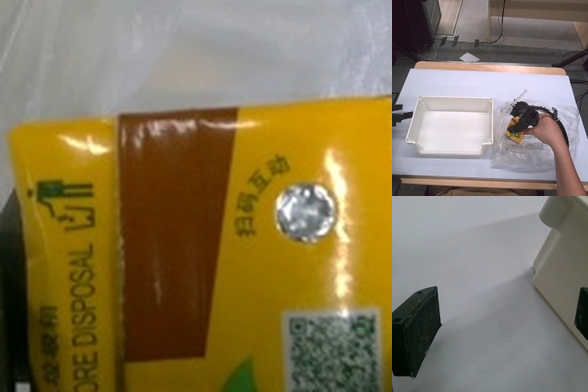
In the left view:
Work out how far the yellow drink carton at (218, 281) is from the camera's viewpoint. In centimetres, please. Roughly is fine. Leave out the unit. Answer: 7
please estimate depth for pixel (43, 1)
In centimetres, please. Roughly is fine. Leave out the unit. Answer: 16
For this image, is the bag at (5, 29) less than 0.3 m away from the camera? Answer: yes
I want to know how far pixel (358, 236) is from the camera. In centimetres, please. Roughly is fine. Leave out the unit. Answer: 7
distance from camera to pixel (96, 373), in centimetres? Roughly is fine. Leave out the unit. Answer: 7
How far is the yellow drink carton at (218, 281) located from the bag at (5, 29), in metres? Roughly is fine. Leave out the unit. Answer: 0.12
